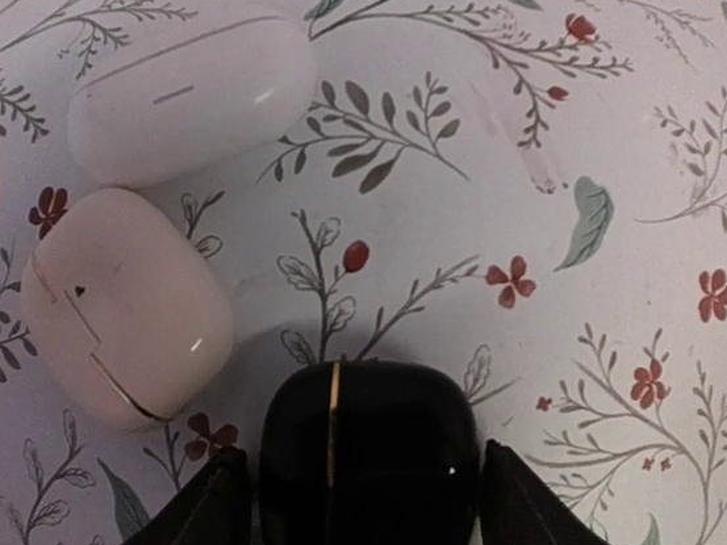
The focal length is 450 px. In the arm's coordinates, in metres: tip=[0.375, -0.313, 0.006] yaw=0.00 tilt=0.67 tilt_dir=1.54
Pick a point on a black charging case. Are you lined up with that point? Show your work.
Black charging case: pixel (368, 447)
Spot straight below the gripper: (365, 468)
Error right in the image ≈ 0.000 m
Error up in the image ≈ 0.009 m
Image right, in the arm's axes = (cos(yaw), sin(yaw)) = (cos(0.00), sin(0.00)) = (1.000, 0.000)
Image up, in the arm's axes = (-sin(yaw), cos(yaw)) = (0.000, 1.000)
Move = error right × image right + error up × image up = 0.000 × (1.000, 0.000) + 0.009 × (0.000, 1.000) = (0.000, 0.009) m
New position = tip + move = (0.375, -0.313) + (0.000, 0.009) = (0.375, -0.304) m
Length of the move = √(0.000² + 0.009²) = 0.009 m
Lined up (within 0.02 m)? 0.009 < 0.02, so yes
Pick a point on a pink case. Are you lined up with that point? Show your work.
Pink case: pixel (125, 300)
Spot straight below the gripper: (365, 468)
Error right in the image ≈ -0.049 m
Error up in the image ≈ 0.037 m
Image right, in the arm's axes = (cos(yaw), sin(yaw)) = (cos(0.00), sin(0.00)) = (1.000, 0.000)
Image up, in the arm's axes = (-sin(yaw), cos(yaw)) = (0.000, 1.000)
Move = error right × image right + error up × image up = -0.049 × (1.000, 0.000) + 0.037 × (0.000, 1.000) = (-0.049, 0.037) m
New position = tip + move = (0.375, -0.313) + (-0.049, 0.037) = (0.326, -0.276) m
Length of the move = √((-0.049)² + 0.037²) = 0.061 m
Lined up (within 0.02 m)? 0.061 ≥ 0.02, so no
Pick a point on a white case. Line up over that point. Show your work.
White case: pixel (189, 97)
Spot straight below the gripper: (365, 468)
Error right in the image ≈ -0.040 m
Error up in the image ≈ 0.082 m
Image right, in the arm's axes = (cos(yaw), sin(yaw)) = (cos(0.00), sin(0.00)) = (1.000, 0.000)
Image up, in the arm's axes = (-sin(yaw), cos(yaw)) = (0.000, 1.000)
Move = error right × image right + error up × image up = -0.040 × (1.000, 0.000) + 0.082 × (0.000, 1.000) = (-0.040, 0.082) m
New position = tip + move = (0.375, -0.313) + (-0.040, 0.082) = (0.335, -0.231) m
Length of the move = √((-0.040)² + 0.082²) = 0.091 m
Lined up before the move (within 0.02 m)? 0.091 ≥ 0.02, so no
